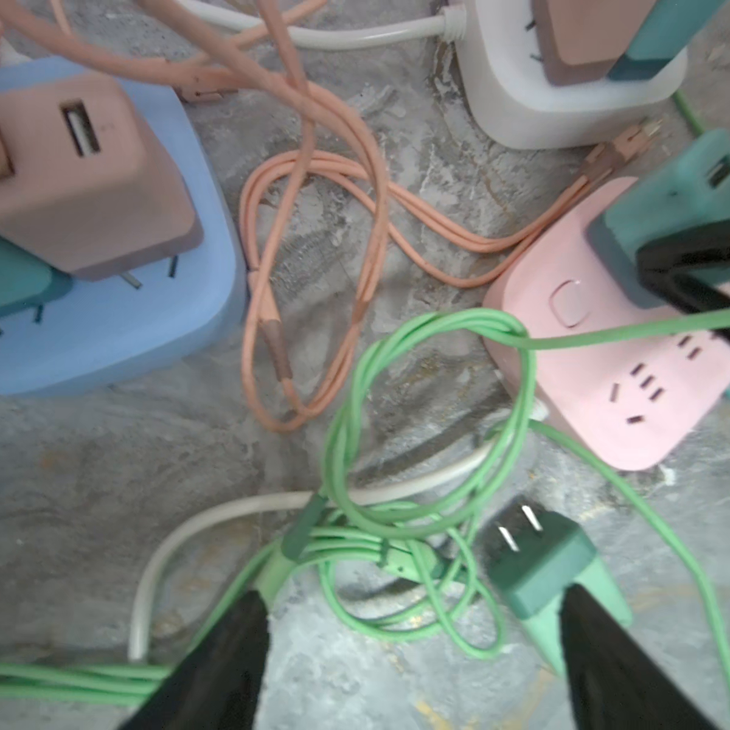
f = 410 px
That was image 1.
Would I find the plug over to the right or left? right
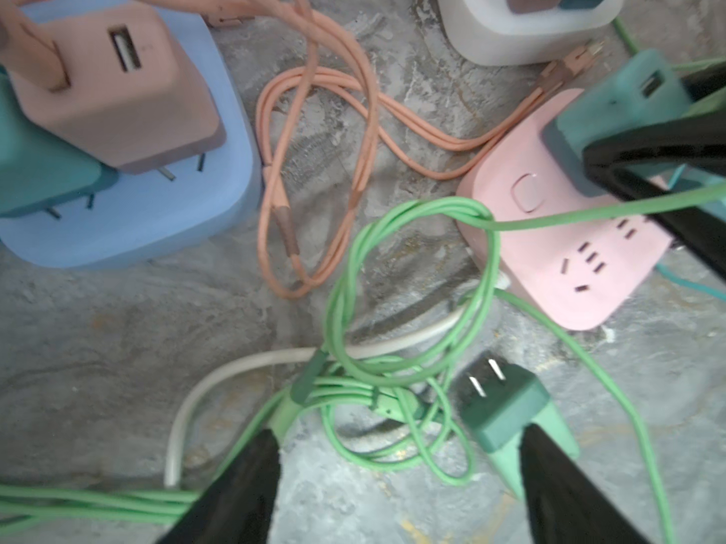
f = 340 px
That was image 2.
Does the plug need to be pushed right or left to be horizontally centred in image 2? left
